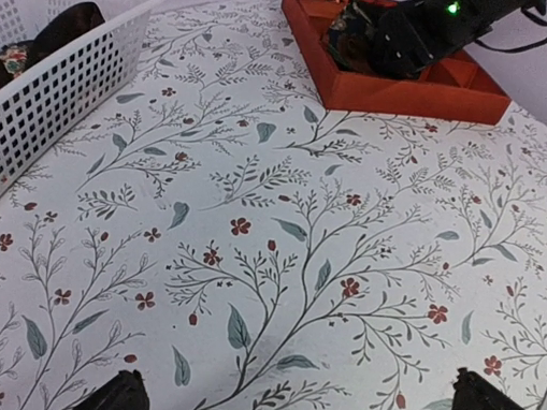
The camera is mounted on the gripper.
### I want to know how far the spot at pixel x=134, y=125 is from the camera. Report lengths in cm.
Estimated at 34.7 centimeters.

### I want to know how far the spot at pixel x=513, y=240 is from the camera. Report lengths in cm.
Estimated at 31.2 centimeters.

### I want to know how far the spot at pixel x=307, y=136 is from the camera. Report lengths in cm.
Estimated at 36.6 centimeters.

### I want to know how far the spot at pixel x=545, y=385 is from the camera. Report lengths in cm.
Estimated at 21.5 centimeters.

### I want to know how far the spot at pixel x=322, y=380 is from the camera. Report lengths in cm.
Estimated at 21.4 centimeters.

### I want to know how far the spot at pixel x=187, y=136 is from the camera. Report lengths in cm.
Estimated at 34.4 centimeters.

